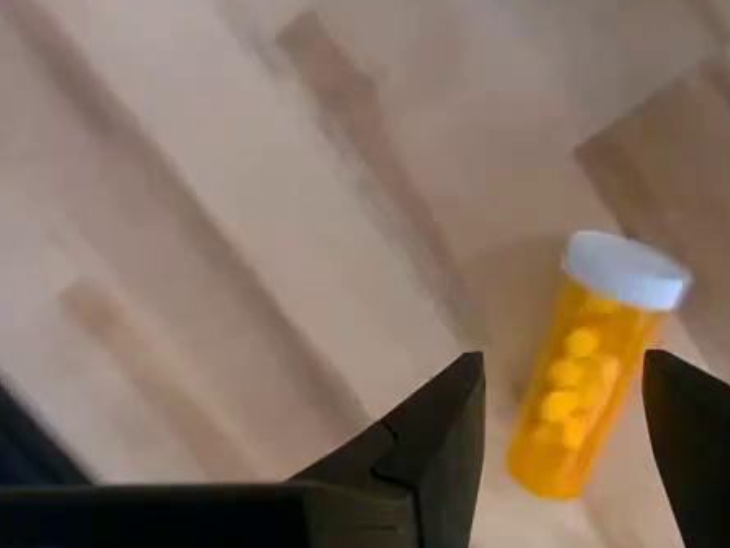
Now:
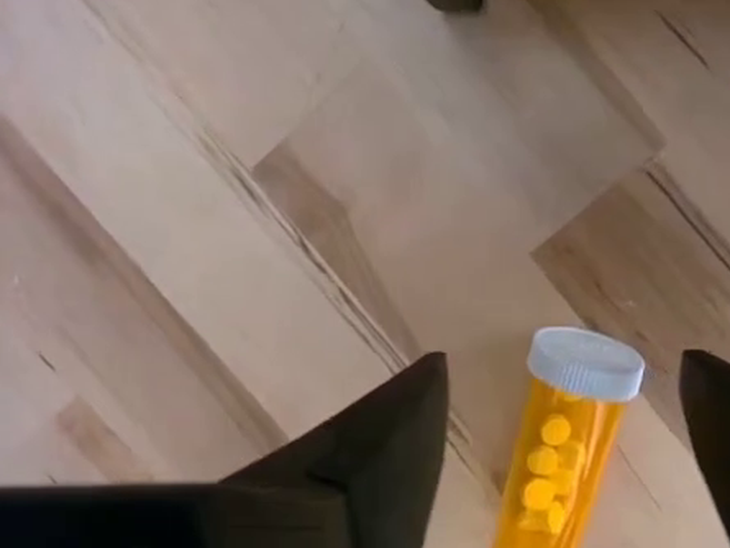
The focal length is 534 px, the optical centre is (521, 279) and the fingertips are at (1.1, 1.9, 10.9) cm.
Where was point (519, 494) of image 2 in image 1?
[537, 406]
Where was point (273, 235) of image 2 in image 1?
[295, 117]
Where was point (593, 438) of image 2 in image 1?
[621, 351]
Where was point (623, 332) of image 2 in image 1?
[663, 242]
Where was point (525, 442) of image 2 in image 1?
[548, 353]
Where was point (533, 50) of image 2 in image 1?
out of view
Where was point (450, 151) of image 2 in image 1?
[493, 30]
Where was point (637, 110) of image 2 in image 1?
out of view
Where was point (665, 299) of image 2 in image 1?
[711, 211]
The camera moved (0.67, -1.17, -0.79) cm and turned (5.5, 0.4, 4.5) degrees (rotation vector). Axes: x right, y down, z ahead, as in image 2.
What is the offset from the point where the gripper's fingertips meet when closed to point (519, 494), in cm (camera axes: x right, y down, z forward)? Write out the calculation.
In image 1: (537, 406)
Lens distortion: small
Corrected for the turn = (537, 406) rotated by (-5.5, -0.4, -4.5) degrees = (546, 460)
Disparity in y = 460 − 494 = -34 px
Pixels from centre = 460 − 279 = 181 px
Depth = (focal length × move down − pixels from centre × move ahead) ÷ disparity = (534 × (-1.17) − 181 × (-0.79)) ÷ (-34) = (-624.78 − (-142.99)) ÷ (-34) = -481.79 ÷ (-34) = 14.2 cm
Right of the camera = (x − centre x) × depth ÷ focal length = (519 − 521) × 14.2 ÷ 534 = -0.1 cm
Down from the camera = (y − centre y) × depth ÷ focal length = (494 − 279) × 14.2 ÷ 534 = 5.7 cm
Offset = (right, down, depth) − fingertips = (-0.1, 5.7, 14.2) − (1.1, 1.9, 10.9) = (-1.2, 3.8, 3.3) cm
Would closing now pinch that exact spot? no
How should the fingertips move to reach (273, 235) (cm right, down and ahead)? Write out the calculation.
In image 1: (295, 117)
Lens distortion: small
Corrected for the turn = (295, 117) rotated by (-5.5, -0.4, -4.5) degrees = (286, 189)
Disparity in y = 189 − 235 = -46 px
Pixels from centre = 189 − 279 = -90 px
Depth = (focal length × move down − pixels from centre × move ahead) ÷ disparity = (534 × (-1.17) − (-90) × (-0.79)) ÷ (-46) = (-624.78 − 71.1) ÷ (-46) = -695.88 ÷ (-46) = 15.1 cm
Right of the camera = (x − centre x) × depth ÷ focal length = (273 − 521) × 15.1 ÷ 534 = -7.0 cm
Down from the camera = (y − centre y) × depth ÷ focal length = (235 − 279) × 15.1 ÷ 534 = -1.2 cm
Offset = (right, down, depth) − fingertips = (-7.0, -1.2, 15.1) − (1.1, 1.9, 10.9) = (-8.1, -3.1, 4.2) cm
Would closing now pinch that exact spot? no
